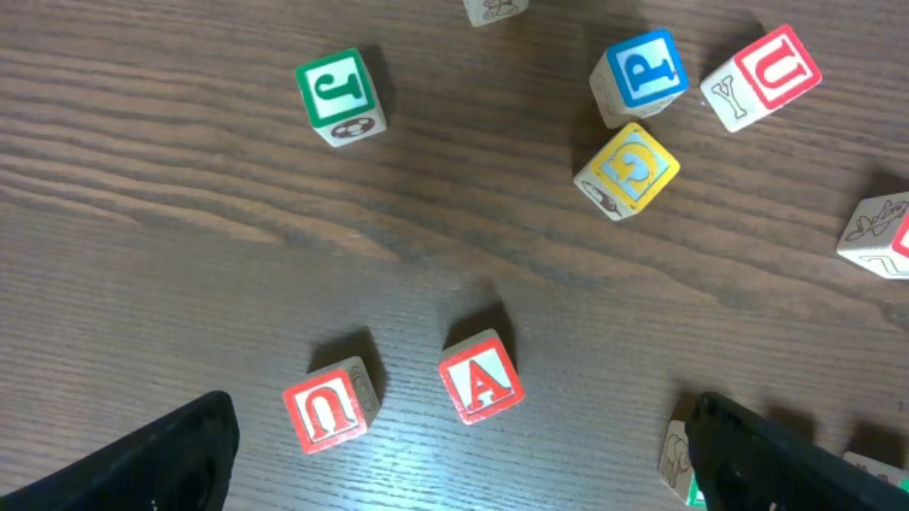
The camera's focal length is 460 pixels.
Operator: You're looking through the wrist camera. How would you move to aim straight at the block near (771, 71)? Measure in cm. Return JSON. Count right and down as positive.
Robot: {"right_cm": 13.8, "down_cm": -5.7}
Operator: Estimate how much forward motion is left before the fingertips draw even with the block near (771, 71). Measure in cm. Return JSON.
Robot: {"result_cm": 14.6}
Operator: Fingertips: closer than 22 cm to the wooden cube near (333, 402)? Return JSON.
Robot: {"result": true}
